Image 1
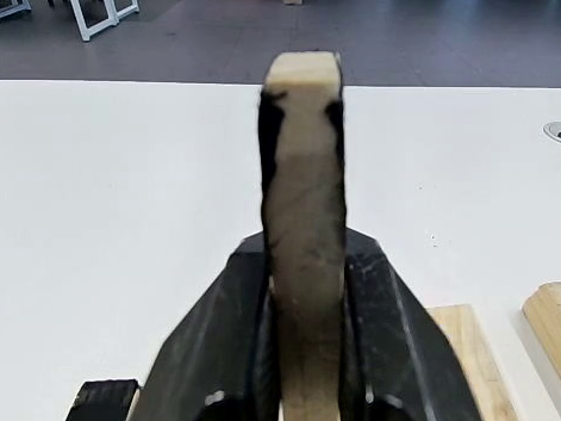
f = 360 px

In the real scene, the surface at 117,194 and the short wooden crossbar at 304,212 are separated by 30.5 centimeters, point to point.
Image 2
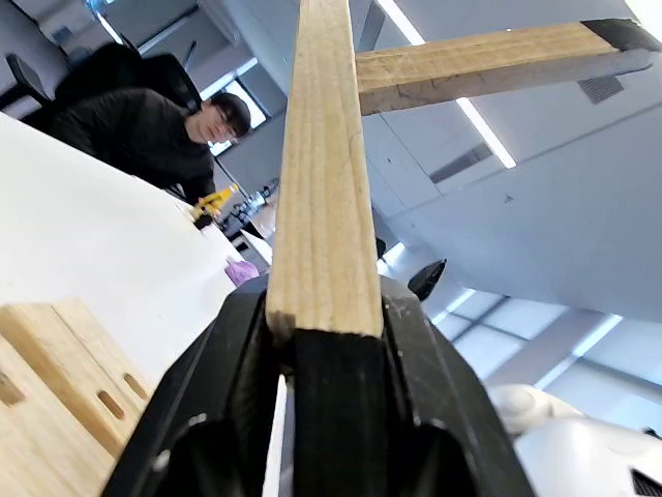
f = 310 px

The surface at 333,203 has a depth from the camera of 7.8 centimeters.
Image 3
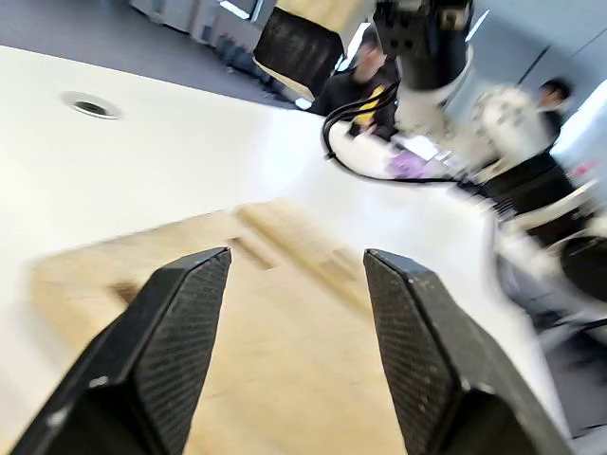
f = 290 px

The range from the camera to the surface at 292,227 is 29.6 centimeters.
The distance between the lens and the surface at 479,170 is 26.8 centimeters.
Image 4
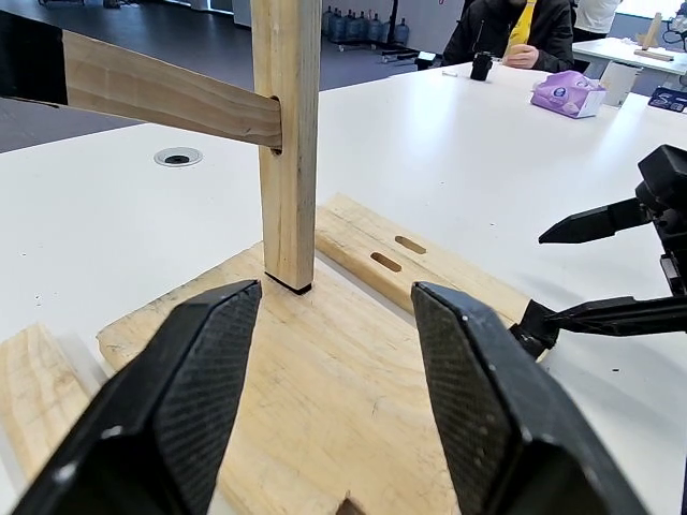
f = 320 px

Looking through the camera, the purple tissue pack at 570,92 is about 70.1 centimeters away.
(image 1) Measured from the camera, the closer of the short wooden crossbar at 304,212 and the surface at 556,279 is the short wooden crossbar at 304,212.
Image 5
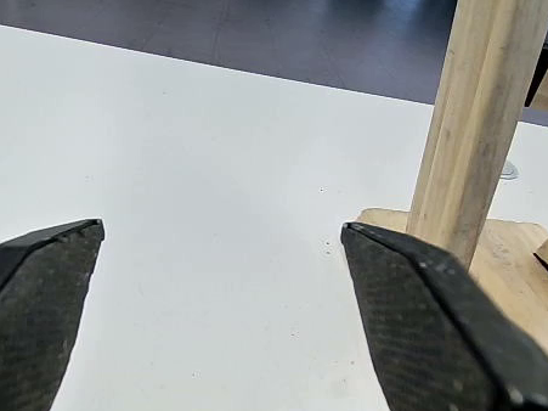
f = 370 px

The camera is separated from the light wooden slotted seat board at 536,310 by 27.9 centimeters.
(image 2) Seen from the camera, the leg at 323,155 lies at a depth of 8.7 centimeters.
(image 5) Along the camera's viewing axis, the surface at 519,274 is 30.4 centimeters out.
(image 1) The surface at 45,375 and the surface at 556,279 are 31.3 centimeters apart.
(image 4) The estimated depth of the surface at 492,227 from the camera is 37.3 centimeters.
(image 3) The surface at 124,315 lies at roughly 6.1 centimeters from the camera.
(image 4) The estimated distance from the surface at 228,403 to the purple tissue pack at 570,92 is 91.4 centimeters.
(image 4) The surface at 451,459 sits 7.5 centimeters from the camera.
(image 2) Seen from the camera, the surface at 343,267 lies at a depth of 6.9 centimeters.
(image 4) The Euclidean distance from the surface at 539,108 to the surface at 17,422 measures 96.2 centimeters.
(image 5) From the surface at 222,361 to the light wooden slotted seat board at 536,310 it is 22.8 centimeters.
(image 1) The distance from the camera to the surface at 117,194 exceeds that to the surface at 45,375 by 12.8 centimeters.
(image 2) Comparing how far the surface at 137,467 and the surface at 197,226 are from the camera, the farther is the surface at 197,226.
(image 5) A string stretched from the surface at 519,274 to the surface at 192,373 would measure 26.0 centimeters.
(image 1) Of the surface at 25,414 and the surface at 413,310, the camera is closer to the surface at 413,310.
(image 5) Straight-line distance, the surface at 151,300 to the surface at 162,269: 2.4 centimeters.
